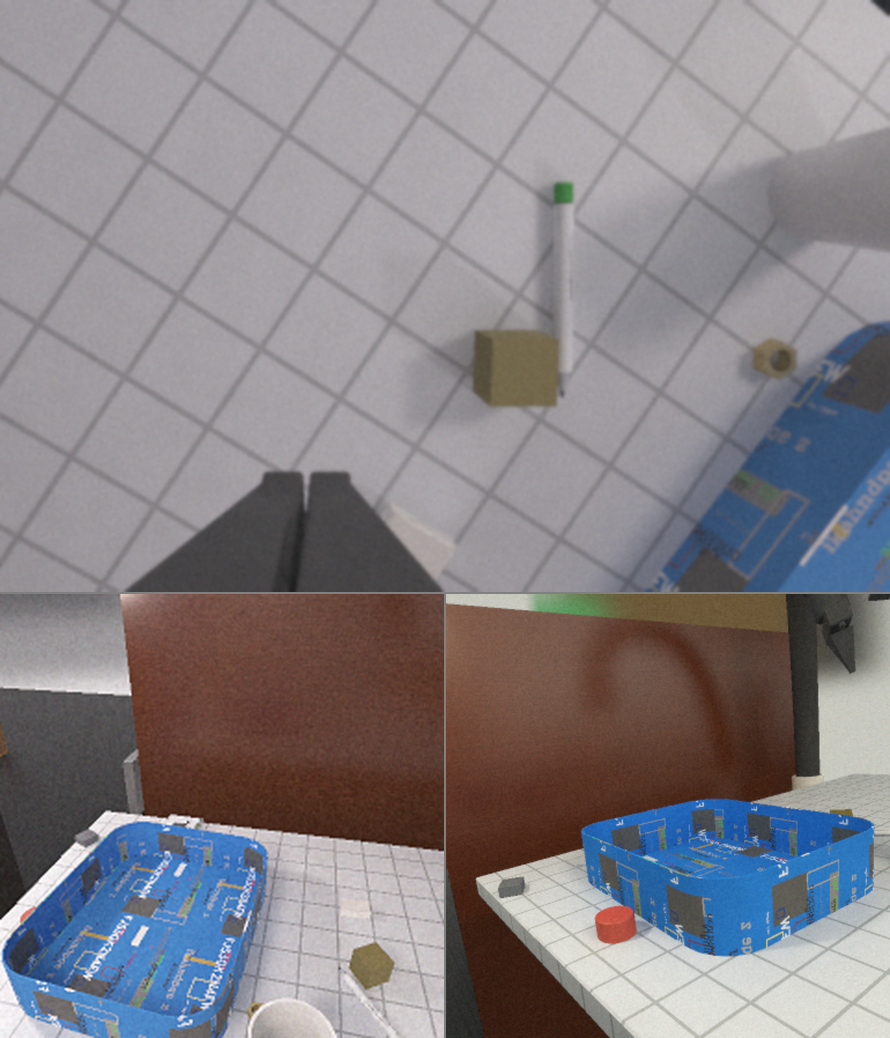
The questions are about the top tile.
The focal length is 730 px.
is the gripper right of the nut
[A] Yes
[B] No
B

How much more forward travel do the fingers need to be level with the pen?
[A] 0.679m
[B] 0.422m
[C] 0.262m
C

How far away is the block at pixel x=420, y=538 from the hand's fingertips?
[A] 0.284m
[B] 0.135m
A

how much further forward from the jaw tips to the nut
[A] 0.268m
[B] 0.083m
[C] 0.046m
[D] 0.149m
A

Would a 0.11m advance of the TCP along its approach vector fall short of the cube at pixel x=515, y=369?
[A] No
[B] Yes
B

